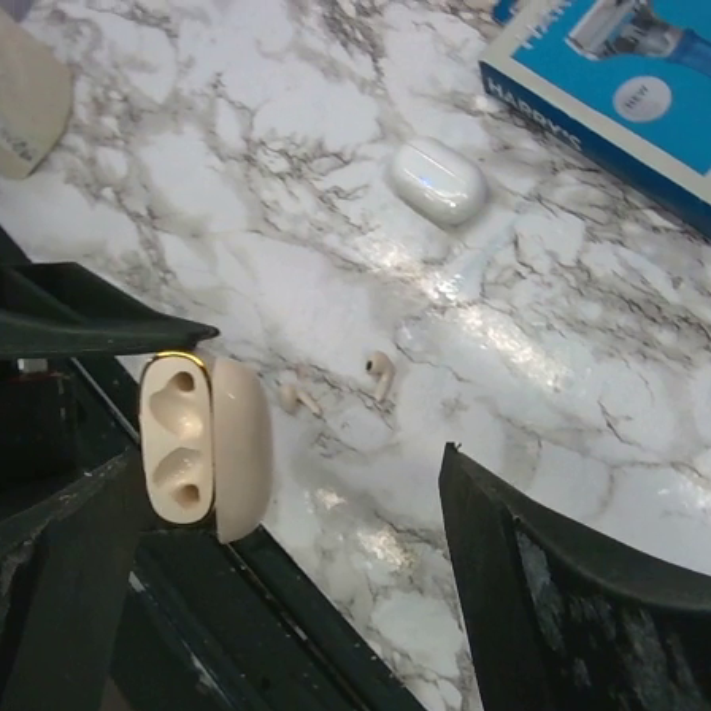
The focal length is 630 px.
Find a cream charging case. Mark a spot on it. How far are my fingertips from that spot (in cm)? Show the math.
Where the fingertips would meet: pixel (289, 467), depth ≈ 14.9 cm
Cream charging case: pixel (203, 408), depth ≈ 17.8 cm
Forward = object depth − fingertip depth = 17.8 − 14.9 = 2.9 cm
Right of the fingertips ≈ -2.6 cm
Down from the fingertips ≈ -1.3 cm
Straight-line distance = √(forward² + right² + down²) = √(2.9² + (-2.6)² + (-1.3)²) = 4.1 cm
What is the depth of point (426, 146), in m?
0.39
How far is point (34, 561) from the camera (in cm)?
9.2
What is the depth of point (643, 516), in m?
0.33
